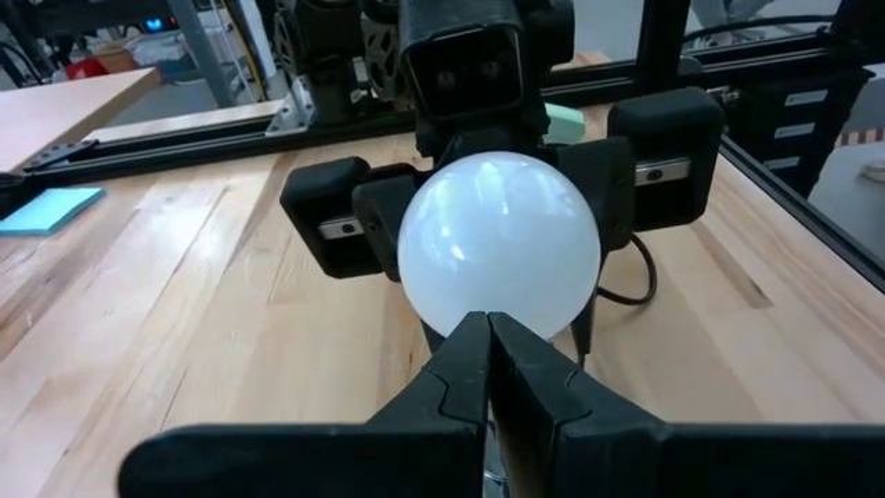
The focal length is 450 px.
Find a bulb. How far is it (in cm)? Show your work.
Position in the image: (499, 249)
Endpoints: (398, 241), (599, 247)
Size in the image = sqrt((599 - 398)**2 + (247 - 241)**2) = 201 px
True size ~ 5.6 cm
Distance = focal length * true size / size in the image = 450 * 5.6 / 201 = 12.5 cm
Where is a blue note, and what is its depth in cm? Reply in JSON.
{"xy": [44, 215], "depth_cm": 45.4}
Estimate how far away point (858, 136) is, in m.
1.676
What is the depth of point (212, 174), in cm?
49.0
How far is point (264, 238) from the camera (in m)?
0.382
